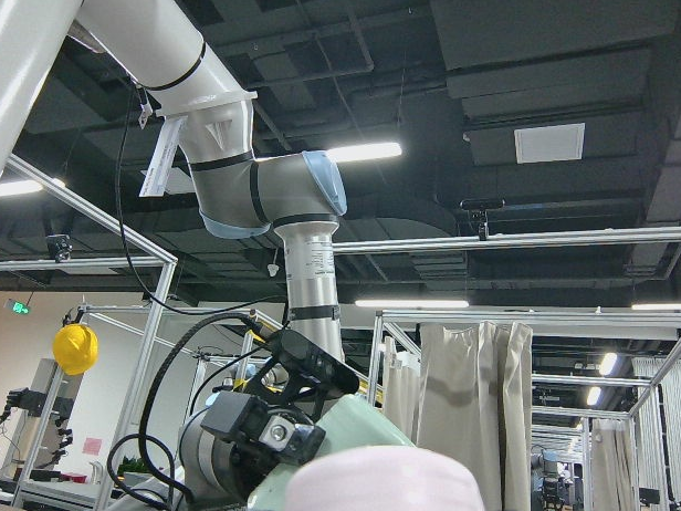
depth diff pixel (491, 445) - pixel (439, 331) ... -304 millimetres
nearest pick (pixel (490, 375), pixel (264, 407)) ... pixel (264, 407)
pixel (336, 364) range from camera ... 496 millimetres
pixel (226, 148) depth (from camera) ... 845 millimetres
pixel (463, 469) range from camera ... 183 millimetres
